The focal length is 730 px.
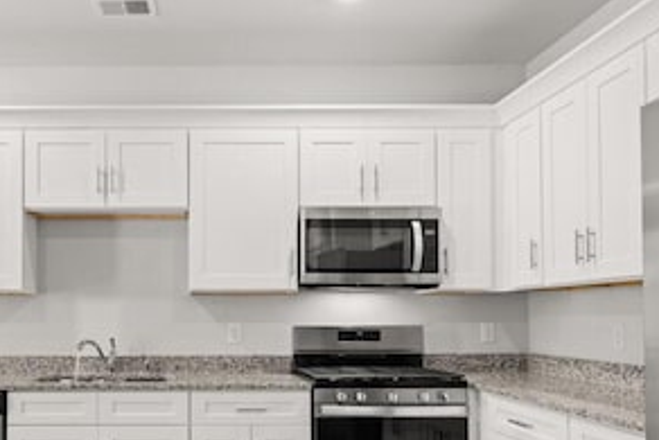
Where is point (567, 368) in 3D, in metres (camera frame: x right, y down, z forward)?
(1.25, 0.82, 4.16)

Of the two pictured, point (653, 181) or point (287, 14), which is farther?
point (287, 14)

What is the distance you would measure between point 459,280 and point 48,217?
2392 millimetres

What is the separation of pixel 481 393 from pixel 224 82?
2332mm

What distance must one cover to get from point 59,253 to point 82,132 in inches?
30.5

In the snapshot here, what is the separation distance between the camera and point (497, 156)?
4350 mm

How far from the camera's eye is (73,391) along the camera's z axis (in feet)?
11.5

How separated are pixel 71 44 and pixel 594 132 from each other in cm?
270

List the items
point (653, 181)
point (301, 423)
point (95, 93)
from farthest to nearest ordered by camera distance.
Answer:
point (95, 93)
point (301, 423)
point (653, 181)

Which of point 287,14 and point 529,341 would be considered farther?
point 529,341

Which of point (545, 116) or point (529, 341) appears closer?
point (545, 116)

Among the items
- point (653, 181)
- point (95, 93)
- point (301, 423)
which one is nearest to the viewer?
point (653, 181)

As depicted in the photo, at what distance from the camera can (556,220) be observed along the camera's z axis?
365cm

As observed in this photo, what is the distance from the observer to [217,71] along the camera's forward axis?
453 cm

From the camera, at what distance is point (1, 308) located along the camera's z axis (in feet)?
13.5

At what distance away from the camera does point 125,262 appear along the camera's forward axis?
4.26m

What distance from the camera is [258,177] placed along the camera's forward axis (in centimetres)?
410

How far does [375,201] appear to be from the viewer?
13.8 feet

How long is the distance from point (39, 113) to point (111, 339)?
1.36m

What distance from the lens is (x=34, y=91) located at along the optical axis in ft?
14.2

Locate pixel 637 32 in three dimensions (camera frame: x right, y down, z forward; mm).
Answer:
(1095, -669, 3037)

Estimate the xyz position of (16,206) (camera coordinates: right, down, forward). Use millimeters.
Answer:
(-1729, -84, 3836)

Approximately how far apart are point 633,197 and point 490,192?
1325 mm
